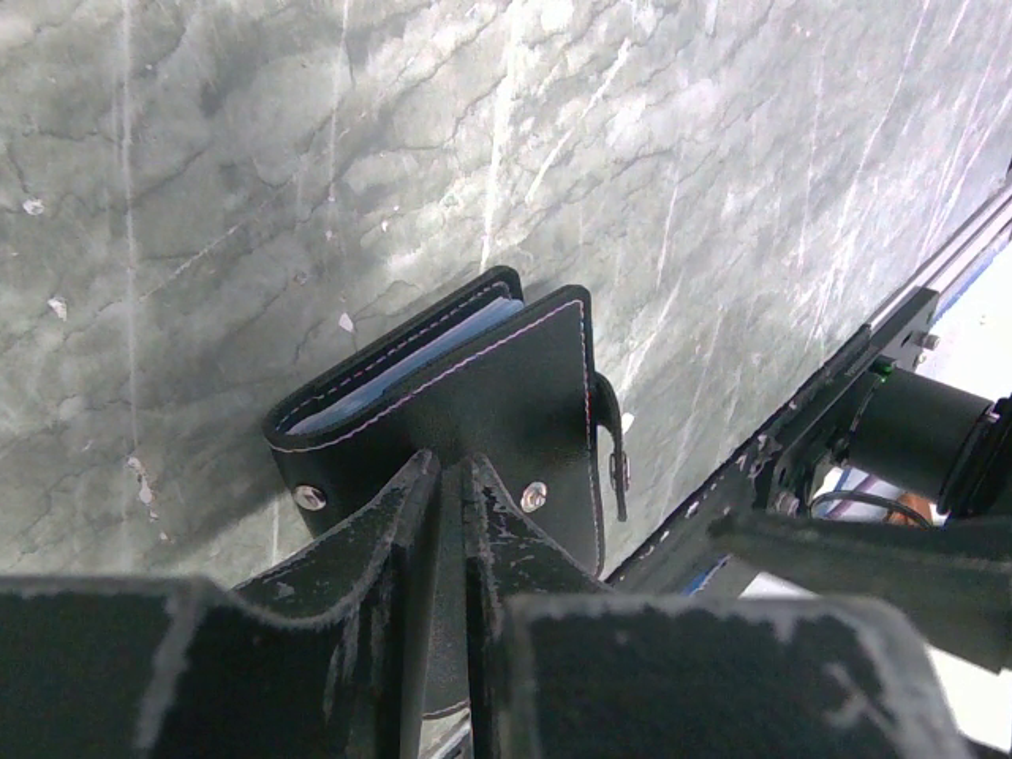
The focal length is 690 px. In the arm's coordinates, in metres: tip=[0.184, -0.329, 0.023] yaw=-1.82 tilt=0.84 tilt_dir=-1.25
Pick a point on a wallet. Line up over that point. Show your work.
Wallet: pixel (475, 383)
Where the gripper would land: (394, 429)
Gap right in the image ≈ 0.009 m
Gap up in the image ≈ 0.016 m
Image right, in the arm's axes = (cos(yaw), sin(yaw)) = (cos(-1.82), sin(-1.82)) = (-0.247, -0.969)
Image up, in the arm's axes = (-sin(yaw), cos(yaw)) = (0.969, -0.247)
Move = gap right × image right + gap up × image up = 0.009 × (-0.247, -0.969) + 0.016 × (0.969, -0.247) = (0.013, -0.013) m
New position = tip + move = (0.184, -0.329) + (0.013, -0.013) = (0.197, -0.342) m
Distance to move = √(0.013² + (-0.013)²) = 0.018 m
Lined up already (within 0.02 m)? 0.018 < 0.02, so yes
